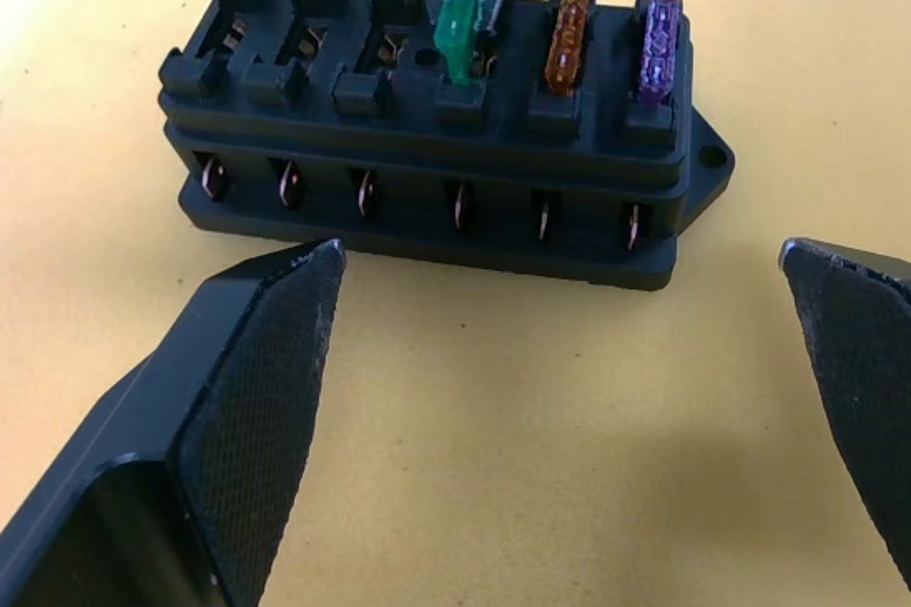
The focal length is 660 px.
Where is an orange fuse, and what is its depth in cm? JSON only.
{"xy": [566, 49], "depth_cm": 10.1}
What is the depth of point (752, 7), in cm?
15.1
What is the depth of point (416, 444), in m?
0.105
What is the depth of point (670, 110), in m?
0.098
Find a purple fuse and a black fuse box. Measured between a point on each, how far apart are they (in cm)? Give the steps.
Purple fuse: pixel (662, 15), depth: about 10.5 cm
Black fuse box: pixel (320, 123), depth: about 10.5 cm
Gap in the image plane: about 5.8 cm
Depth gap = 10.5 - 10.5 = 0.0 cm
Straight-line distance = sqrt(gap in the image plane^2 + depth gap^2) = sqrt(5.8^2 + 0.0^2) = 5.8 cm
